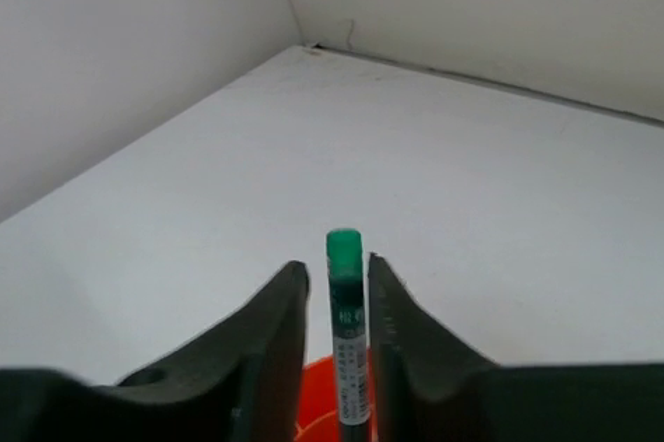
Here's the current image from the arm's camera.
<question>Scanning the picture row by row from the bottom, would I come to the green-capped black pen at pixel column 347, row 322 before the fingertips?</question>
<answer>yes</answer>
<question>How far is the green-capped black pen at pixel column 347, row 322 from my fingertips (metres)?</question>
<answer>0.034</answer>
